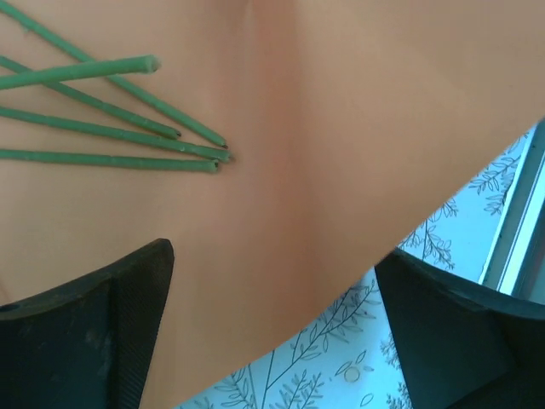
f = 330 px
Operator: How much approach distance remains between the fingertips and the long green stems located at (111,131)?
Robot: About 4.9 centimeters.
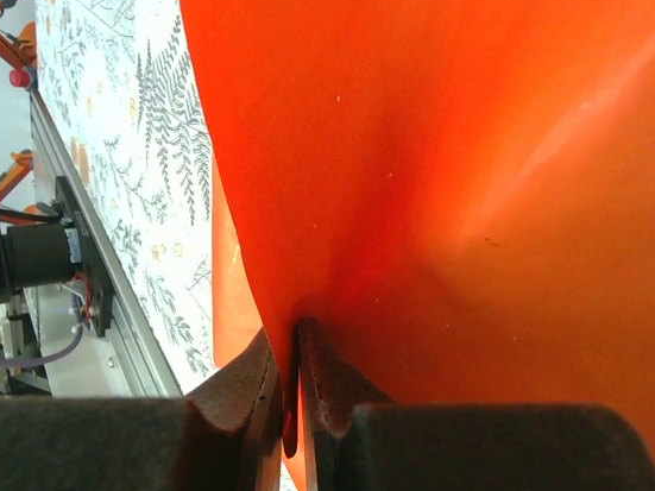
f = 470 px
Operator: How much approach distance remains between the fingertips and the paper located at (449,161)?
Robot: About 1.9 centimeters.
